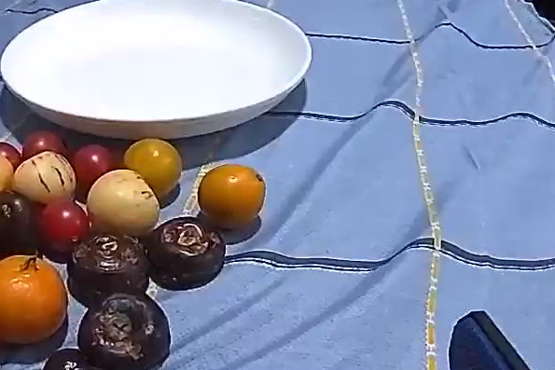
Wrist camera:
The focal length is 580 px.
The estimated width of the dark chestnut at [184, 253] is 0.041 m.
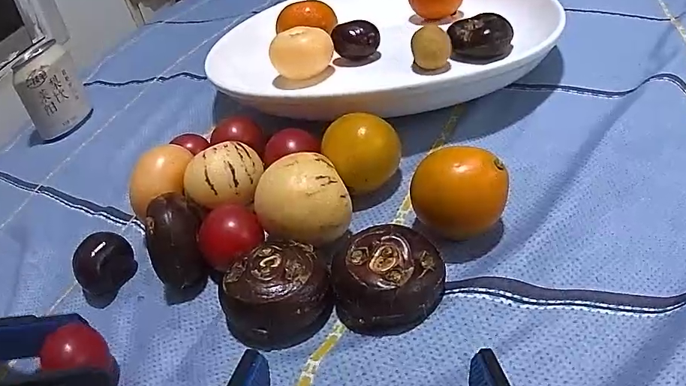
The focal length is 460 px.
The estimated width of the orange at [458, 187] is 0.038 m.
